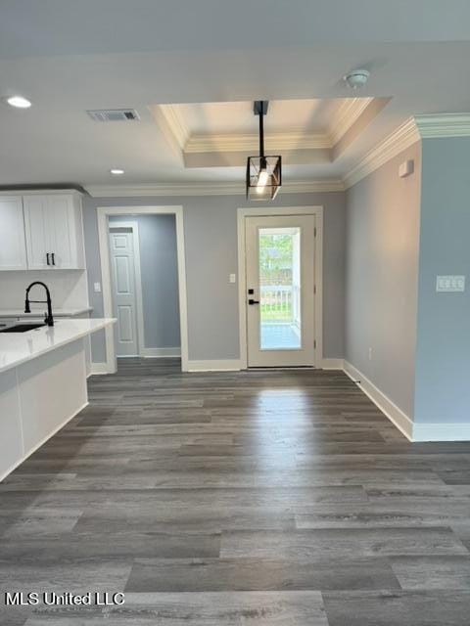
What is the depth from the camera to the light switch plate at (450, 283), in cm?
289.3
